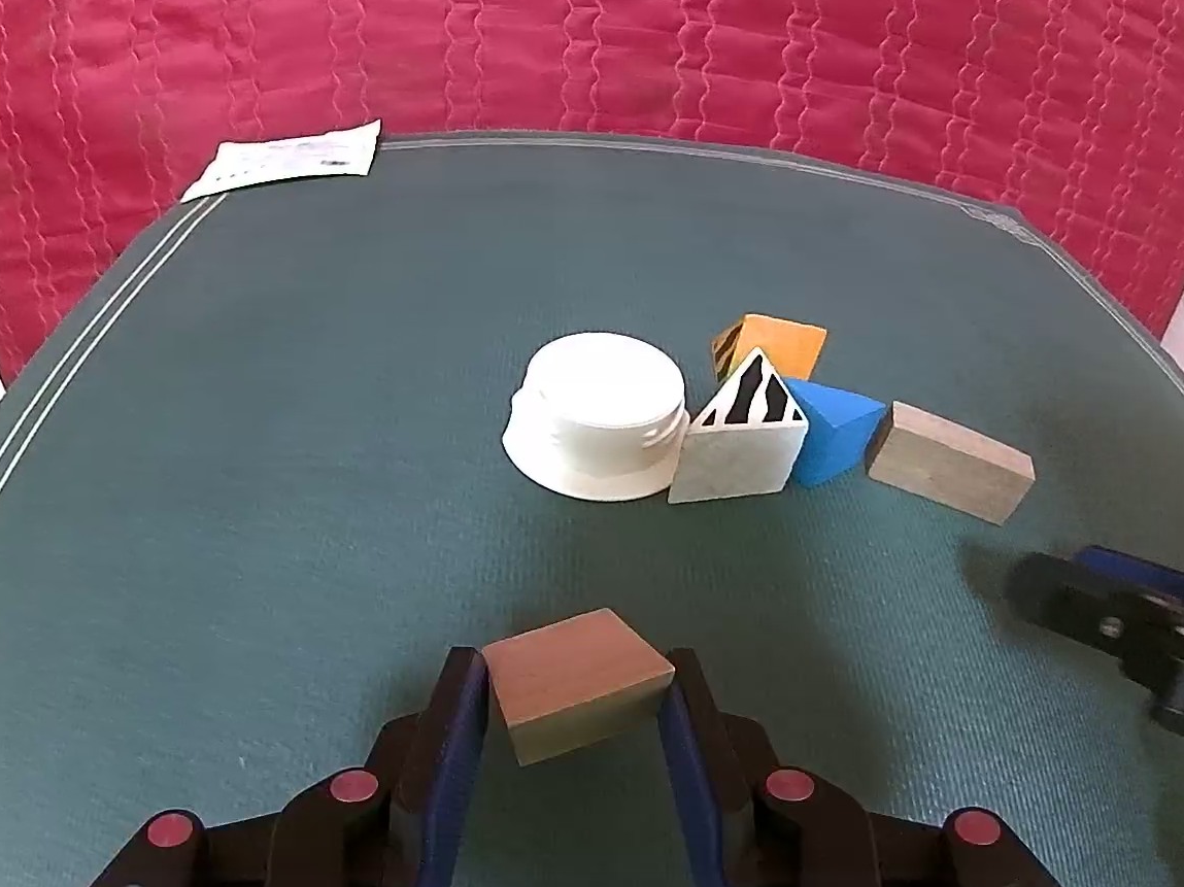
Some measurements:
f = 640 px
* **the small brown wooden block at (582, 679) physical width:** 0.030 m
